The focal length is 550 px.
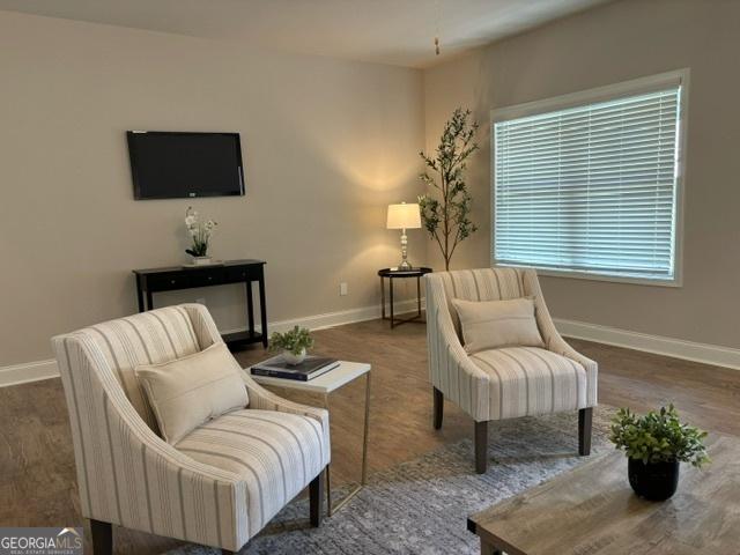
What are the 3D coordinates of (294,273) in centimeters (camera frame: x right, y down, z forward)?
(-75, -4, 548)

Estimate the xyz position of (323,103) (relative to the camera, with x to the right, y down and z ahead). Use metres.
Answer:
(-0.47, -1.74, 5.50)

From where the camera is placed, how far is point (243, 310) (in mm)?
5199

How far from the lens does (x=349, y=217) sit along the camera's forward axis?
5.81 meters

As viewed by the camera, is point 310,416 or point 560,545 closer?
point 560,545

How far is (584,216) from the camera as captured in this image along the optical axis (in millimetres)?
4746

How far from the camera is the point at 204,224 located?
4875mm

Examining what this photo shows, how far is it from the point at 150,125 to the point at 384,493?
364 centimetres

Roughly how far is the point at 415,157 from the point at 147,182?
9.64 ft

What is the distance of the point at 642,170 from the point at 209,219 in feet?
11.9

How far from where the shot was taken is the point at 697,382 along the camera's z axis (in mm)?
3633

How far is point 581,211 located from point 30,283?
14.7 ft

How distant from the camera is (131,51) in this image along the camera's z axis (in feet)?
14.6

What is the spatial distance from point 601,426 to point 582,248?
2170 millimetres

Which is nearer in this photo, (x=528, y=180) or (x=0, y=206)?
(x=0, y=206)

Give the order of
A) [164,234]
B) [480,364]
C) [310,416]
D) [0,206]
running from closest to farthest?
[310,416] < [480,364] < [0,206] < [164,234]

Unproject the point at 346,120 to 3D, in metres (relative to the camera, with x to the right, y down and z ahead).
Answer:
(-0.24, -1.61, 5.68)

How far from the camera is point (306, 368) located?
2.27 metres

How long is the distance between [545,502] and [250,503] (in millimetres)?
864

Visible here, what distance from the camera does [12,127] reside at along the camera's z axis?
4023mm

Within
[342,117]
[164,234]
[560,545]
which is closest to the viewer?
[560,545]

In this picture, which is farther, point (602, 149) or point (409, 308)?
point (409, 308)

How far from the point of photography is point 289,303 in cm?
547
